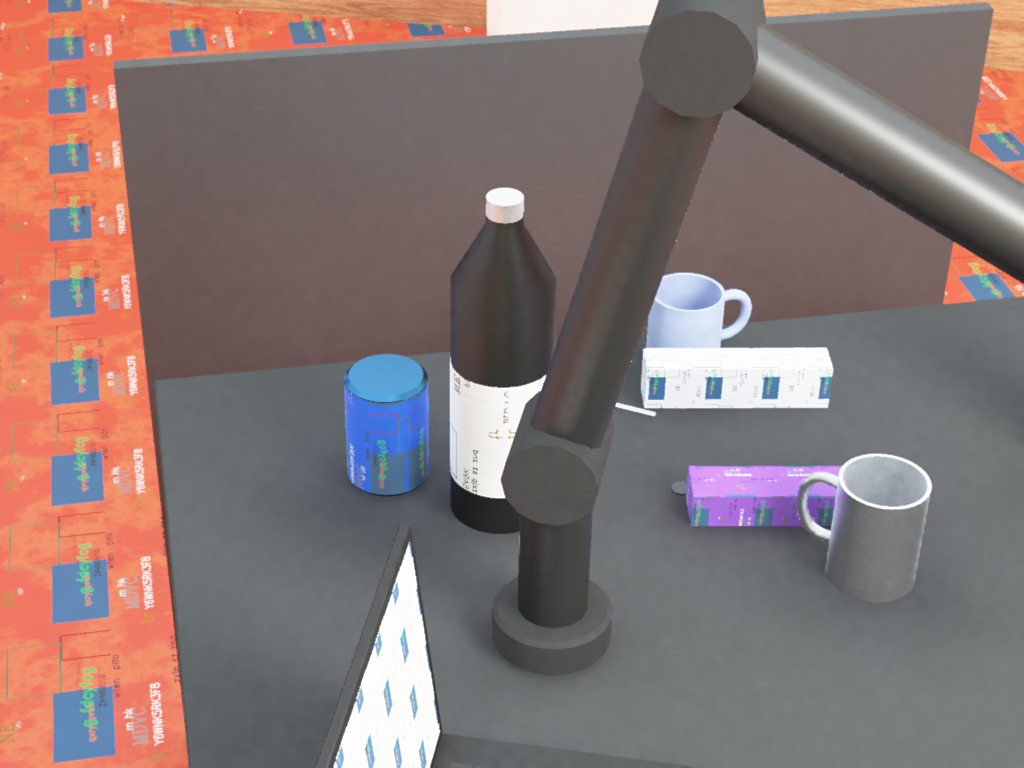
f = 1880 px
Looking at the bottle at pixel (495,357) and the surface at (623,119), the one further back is the surface at (623,119).
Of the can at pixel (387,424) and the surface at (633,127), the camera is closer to the surface at (633,127).
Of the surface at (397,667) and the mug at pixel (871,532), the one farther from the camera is the mug at pixel (871,532).
